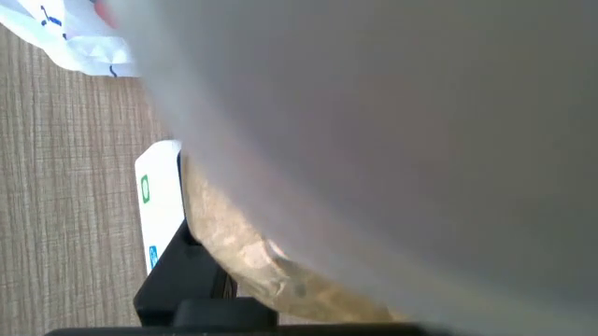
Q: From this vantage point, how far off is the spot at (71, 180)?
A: 7.3 in
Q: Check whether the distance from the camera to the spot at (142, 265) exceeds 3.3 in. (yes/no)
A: Yes
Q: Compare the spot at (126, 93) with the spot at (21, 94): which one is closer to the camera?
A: The spot at (21, 94)
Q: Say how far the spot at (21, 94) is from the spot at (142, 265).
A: 5.0 in
